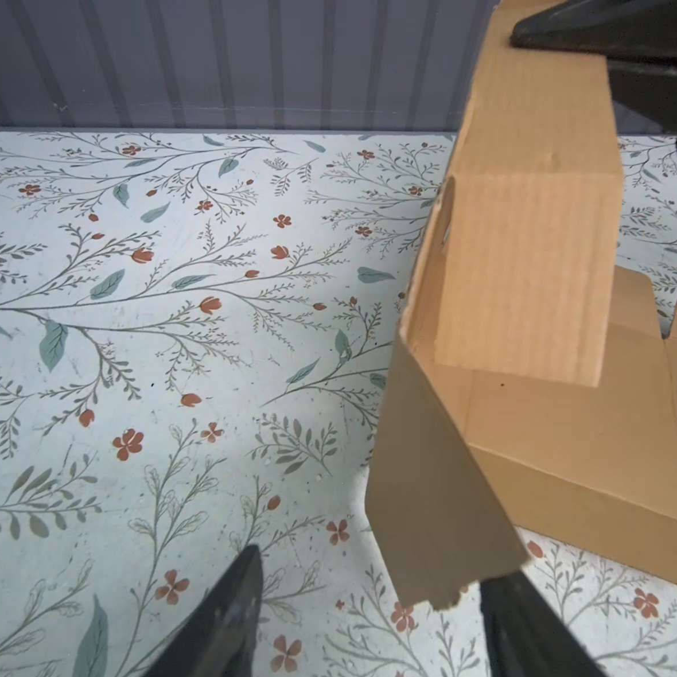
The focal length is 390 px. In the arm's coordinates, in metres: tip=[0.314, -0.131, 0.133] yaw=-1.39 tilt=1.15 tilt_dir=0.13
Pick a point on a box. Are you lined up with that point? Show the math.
Box: at (543, 362)
Spot straight below the gripper: (338, 624)
Gap right in the picture ≈ 0.048 m
Gap up in the picture ≈ 0.045 m
Picture right, in the arm's axes = (cos(yaw), sin(yaw)) = (cos(-1.39), sin(-1.39)) = (0.180, -0.984)
Picture up, in the arm's axes = (-sin(yaw), cos(yaw)) = (0.984, 0.180)
Move = gap right * picture right + gap up * picture up = 0.048 * (0.180, -0.984) + 0.045 * (0.984, 0.180) = (0.053, -0.039) m
New position = tip + move = (0.314, -0.131) + (0.053, -0.039) = (0.367, -0.170) m
Distance to move = sqrt(0.053^2 + (-0.039)^2) = 0.066 m
Lined up (within 0.02 m)? 0.066 >= 0.02, so no
